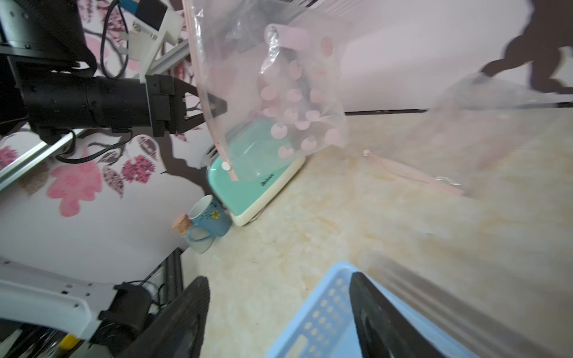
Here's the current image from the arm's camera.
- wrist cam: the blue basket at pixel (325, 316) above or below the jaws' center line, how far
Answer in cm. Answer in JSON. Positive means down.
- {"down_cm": 17.5}
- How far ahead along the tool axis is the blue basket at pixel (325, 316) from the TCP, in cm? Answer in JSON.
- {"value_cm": 8.8}
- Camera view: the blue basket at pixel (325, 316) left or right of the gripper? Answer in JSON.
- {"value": "right"}
